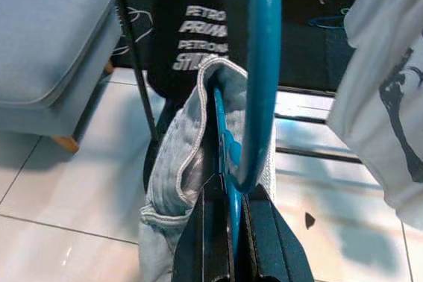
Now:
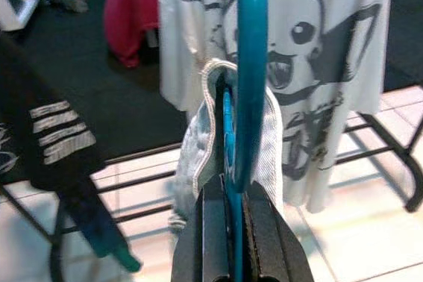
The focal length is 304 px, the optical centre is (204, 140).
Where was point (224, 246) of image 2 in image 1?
on the gripper
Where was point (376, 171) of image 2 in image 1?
out of view
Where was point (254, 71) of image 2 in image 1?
on the gripper
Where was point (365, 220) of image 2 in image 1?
out of view
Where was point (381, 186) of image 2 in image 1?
out of view
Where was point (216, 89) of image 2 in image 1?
moved
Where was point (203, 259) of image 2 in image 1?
on the gripper
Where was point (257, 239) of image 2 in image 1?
on the gripper
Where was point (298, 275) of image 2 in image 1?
on the gripper
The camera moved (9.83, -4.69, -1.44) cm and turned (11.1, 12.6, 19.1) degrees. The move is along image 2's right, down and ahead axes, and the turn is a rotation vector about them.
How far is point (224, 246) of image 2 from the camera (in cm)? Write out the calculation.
Same point in image 1: it moves with the camera, so can't triangulate
Depth by eye ≈ 7.0 cm
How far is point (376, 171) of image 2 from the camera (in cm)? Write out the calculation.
Same point in image 1: out of view, so can't triangulate
Depth by eye ≈ 102.4 cm
